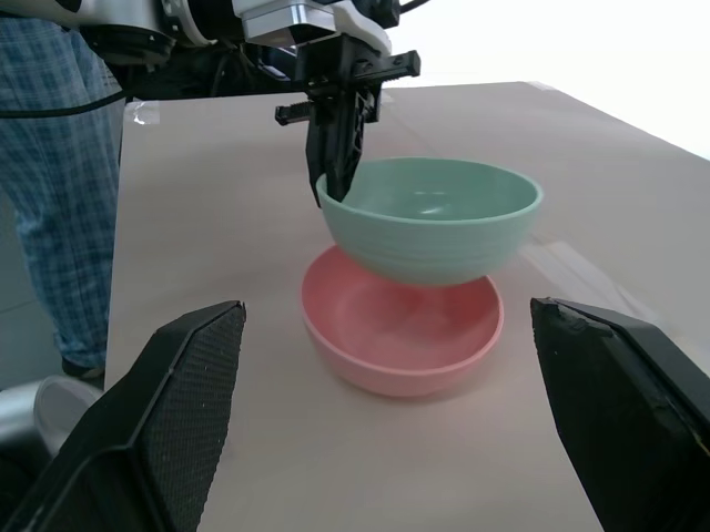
Prompt: closer one? pixel (x=91, y=214) / the pink bowl at (x=399, y=334)
Response: The pink bowl at (x=399, y=334)

Prompt: Of the two, pixel (x=316, y=40) and pixel (x=54, y=438), which is closest to the camera?
Response: Pixel (x=316, y=40)

Prompt: Out of pixel (x=28, y=147) and pixel (x=665, y=358), which is closer in?
Response: Pixel (x=665, y=358)

Prompt: Check if pixel (x=175, y=386) is closer to camera than pixel (x=127, y=341).
Response: Yes

Prompt: How far is pixel (x=665, y=358) away from pixel (x=127, y=341)? Round it.
Response: 32 centimeters

